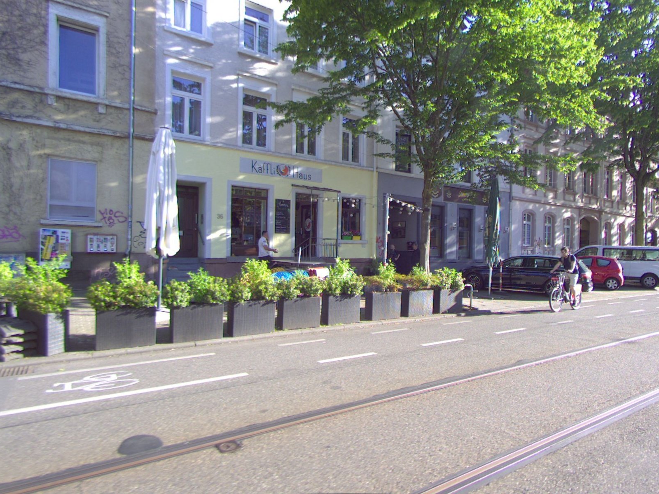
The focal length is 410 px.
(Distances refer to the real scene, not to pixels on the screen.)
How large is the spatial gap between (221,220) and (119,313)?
776cm

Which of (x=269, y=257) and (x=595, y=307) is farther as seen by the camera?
(x=269, y=257)

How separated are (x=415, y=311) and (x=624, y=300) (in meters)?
8.03

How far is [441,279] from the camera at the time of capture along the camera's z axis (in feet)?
33.8

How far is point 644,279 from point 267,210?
17.9m

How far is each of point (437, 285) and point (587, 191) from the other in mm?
22803

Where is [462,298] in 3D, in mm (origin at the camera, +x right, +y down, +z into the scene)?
(4133, 1536, 12382)

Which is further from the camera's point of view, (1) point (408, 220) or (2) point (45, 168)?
(1) point (408, 220)

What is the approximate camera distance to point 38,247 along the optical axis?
11073 millimetres

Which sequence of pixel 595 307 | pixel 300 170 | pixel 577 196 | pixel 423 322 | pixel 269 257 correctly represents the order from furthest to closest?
pixel 577 196 > pixel 300 170 > pixel 269 257 > pixel 595 307 > pixel 423 322

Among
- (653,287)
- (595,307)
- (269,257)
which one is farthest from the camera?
(653,287)

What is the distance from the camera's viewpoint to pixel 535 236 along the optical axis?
24.0 metres

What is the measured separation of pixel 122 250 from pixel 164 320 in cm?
510

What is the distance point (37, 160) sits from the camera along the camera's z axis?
1131 cm

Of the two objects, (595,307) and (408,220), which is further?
(408,220)

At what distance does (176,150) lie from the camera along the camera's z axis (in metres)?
13.2

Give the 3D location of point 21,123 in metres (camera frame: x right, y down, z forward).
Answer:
(-8.06, -3.10, 11.11)

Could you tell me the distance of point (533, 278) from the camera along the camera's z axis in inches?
578

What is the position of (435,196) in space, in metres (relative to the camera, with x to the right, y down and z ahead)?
(5.16, -2.32, 19.37)

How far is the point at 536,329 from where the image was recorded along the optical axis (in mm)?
7607

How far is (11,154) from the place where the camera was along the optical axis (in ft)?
36.3

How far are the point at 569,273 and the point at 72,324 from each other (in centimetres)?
1245

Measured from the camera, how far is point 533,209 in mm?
23791
